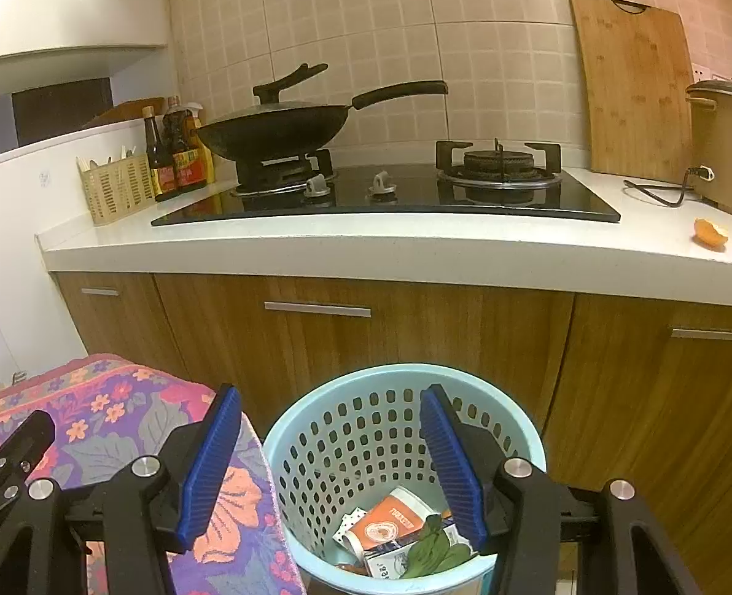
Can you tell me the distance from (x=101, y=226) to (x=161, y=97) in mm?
505

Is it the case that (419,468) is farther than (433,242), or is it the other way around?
(419,468)

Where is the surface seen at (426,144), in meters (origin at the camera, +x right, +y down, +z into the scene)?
(0.153, -0.373, 0.867)

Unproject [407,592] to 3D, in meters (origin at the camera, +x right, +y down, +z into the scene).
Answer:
(0.034, 0.207, 0.207)

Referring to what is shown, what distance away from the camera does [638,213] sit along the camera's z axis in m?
0.401

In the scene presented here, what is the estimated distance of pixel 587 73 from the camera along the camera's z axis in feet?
2.046

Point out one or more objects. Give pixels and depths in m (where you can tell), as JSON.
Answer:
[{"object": "black wok", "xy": [280, 133], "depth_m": 0.600}, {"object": "orange-and-white paper cup", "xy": [387, 523], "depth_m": 0.437}, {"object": "light blue perforated basket", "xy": [513, 431], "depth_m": 0.345}, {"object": "orange peel", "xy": [711, 233]}, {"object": "cutting board", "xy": [636, 87]}, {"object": "small carton", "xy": [387, 566], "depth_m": 0.352}]

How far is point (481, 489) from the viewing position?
7.3cm

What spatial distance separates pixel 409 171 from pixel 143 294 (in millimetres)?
549

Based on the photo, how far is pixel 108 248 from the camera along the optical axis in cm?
52.7

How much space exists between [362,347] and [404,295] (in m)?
0.095

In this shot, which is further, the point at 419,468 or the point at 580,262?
the point at 419,468

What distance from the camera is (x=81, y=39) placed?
59.1cm

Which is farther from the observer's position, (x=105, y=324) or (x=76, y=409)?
(x=105, y=324)

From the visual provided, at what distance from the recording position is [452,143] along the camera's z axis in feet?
2.006

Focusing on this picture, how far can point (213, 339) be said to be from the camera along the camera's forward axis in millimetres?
559

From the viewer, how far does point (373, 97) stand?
594 millimetres

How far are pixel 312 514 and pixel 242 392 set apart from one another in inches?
10.37
